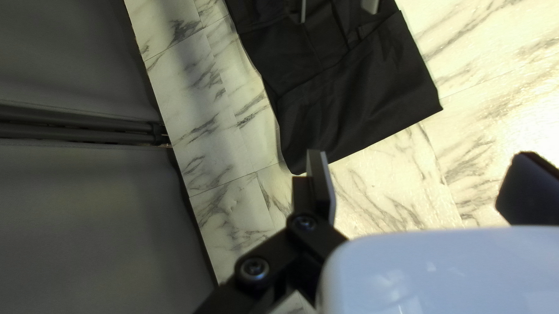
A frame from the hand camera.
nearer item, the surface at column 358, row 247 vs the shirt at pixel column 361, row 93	surface at column 358, row 247
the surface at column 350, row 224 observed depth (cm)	55.7
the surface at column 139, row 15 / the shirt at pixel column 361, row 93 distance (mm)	509
